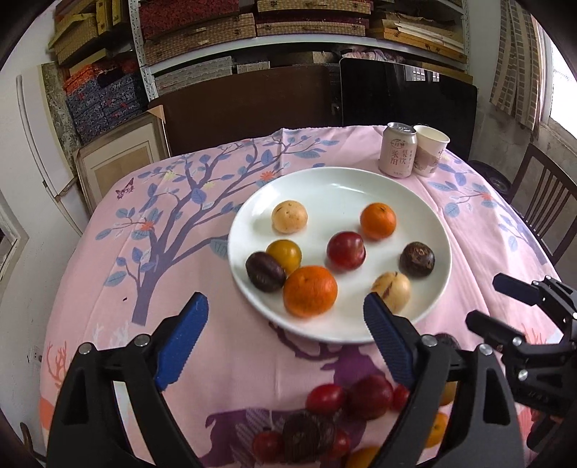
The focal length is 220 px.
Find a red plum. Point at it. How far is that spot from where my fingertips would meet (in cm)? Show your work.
Where the fingertips would meet: pixel (284, 295), depth ≈ 13.1 cm
Red plum: pixel (346, 250), depth ≈ 20.8 cm
Forward = object depth − fingertip depth = 20.8 − 13.1 = 7.7 cm
Right of the fingertips ≈ 5.8 cm
Down from the fingertips ≈ -2.3 cm
Straight-line distance = √(forward² + right² + down²) = √(7.7² + 5.8² + (-2.3)²) = 9.9 cm
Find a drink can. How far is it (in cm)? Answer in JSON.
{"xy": [397, 150], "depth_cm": 31.9}
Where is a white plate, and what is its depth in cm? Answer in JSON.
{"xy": [335, 187], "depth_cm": 32.1}
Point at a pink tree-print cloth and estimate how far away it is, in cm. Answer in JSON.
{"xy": [173, 223], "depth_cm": 31.8}
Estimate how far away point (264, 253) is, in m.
0.200
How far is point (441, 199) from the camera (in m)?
0.301
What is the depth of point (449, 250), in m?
0.197
